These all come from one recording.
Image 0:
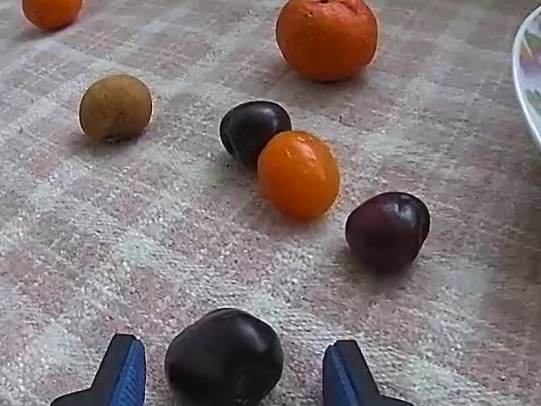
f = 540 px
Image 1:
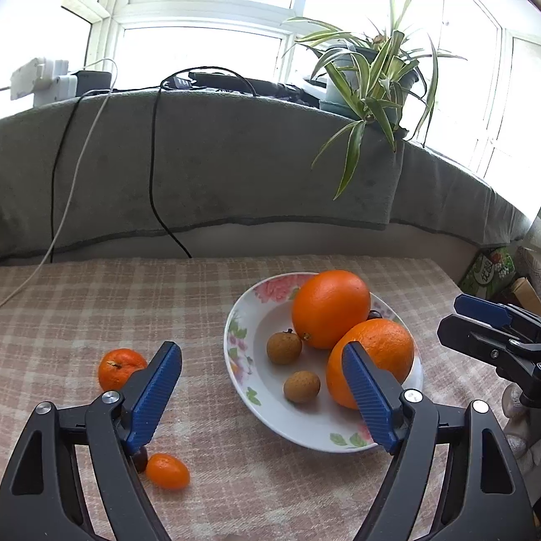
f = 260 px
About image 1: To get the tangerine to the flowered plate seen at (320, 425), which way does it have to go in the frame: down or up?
down
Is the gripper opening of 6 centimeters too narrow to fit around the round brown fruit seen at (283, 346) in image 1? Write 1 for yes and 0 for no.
0
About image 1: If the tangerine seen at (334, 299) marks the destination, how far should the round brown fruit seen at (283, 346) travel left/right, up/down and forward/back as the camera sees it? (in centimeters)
right by 4.0, up by 3.7 and forward by 0.0
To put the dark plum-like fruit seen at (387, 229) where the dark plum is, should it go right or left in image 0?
left
